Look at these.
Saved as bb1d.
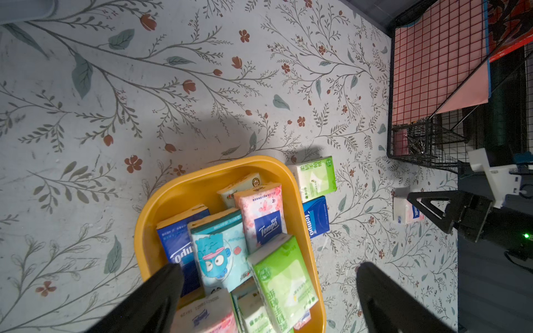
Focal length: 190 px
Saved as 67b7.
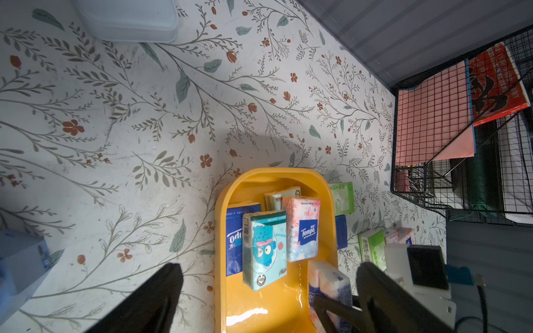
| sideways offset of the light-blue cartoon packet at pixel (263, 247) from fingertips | 0.1 inches to the left |
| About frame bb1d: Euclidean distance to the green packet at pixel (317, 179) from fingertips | 7.8 inches |
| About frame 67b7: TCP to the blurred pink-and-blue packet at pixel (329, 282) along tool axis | 3.0 inches |
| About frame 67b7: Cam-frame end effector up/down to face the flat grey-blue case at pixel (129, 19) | up |
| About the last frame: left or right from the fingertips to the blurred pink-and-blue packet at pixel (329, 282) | right |
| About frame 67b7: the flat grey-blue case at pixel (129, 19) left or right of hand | left |
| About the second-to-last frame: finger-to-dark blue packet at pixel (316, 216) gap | 7.6 inches |
